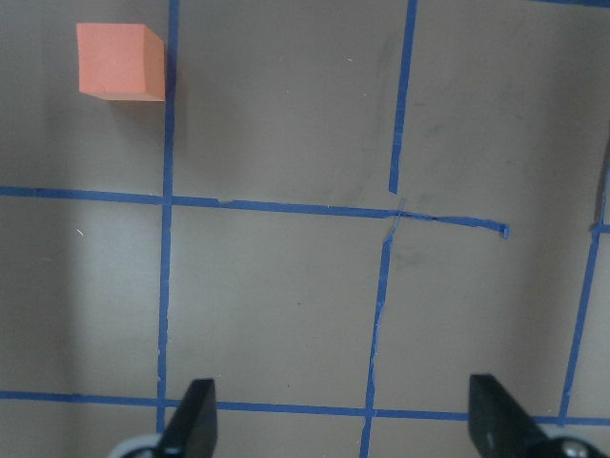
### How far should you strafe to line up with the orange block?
Left 184 millimeters.

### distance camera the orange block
Approximately 401 millimeters.

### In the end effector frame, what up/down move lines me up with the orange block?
Up 185 millimeters.

